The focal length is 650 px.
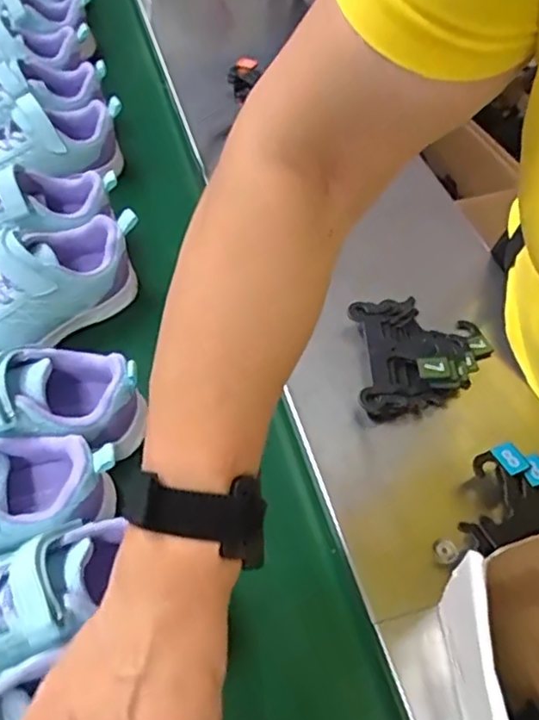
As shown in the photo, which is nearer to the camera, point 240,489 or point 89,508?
point 240,489

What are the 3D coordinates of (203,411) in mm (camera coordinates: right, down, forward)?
(-29, 22, 284)

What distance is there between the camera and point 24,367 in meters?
0.443

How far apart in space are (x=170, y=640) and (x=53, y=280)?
0.308m

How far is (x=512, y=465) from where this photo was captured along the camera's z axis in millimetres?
448

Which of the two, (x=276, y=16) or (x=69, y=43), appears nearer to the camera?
(x=69, y=43)

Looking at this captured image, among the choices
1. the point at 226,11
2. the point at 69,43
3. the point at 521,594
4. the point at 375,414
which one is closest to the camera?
the point at 521,594

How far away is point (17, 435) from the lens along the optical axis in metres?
0.421

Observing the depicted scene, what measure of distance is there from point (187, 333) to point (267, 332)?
0.118ft

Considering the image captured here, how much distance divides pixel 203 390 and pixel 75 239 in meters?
0.321

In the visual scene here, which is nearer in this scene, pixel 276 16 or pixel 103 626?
pixel 103 626

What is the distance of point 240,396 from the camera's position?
0.287 m

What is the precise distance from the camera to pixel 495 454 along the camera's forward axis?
454mm

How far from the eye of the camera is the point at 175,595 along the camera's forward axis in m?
0.282

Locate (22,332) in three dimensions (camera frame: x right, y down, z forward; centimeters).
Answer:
(-19.2, -2.2, 50.5)

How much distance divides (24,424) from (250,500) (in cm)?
20.1

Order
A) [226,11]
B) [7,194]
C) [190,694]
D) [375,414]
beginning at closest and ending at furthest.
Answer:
[190,694] → [375,414] → [7,194] → [226,11]

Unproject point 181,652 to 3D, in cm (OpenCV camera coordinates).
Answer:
(-3.7, 12.3, 28.1)

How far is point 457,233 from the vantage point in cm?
78.1

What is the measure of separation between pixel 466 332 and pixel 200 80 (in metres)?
0.480

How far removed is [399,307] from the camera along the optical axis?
0.544 metres

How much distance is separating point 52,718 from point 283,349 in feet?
0.602

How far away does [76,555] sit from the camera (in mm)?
361
